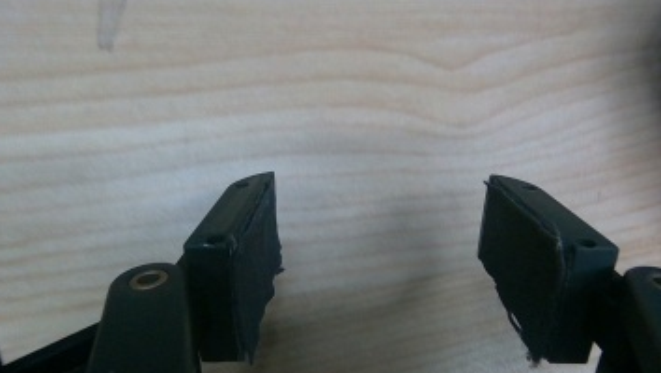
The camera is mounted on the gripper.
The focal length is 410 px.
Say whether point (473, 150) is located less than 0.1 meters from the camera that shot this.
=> no
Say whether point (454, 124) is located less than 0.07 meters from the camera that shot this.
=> no
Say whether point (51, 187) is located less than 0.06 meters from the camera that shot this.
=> no
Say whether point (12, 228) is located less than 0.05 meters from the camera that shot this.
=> no
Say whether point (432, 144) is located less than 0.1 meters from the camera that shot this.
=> no
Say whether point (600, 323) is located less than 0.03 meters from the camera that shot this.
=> no
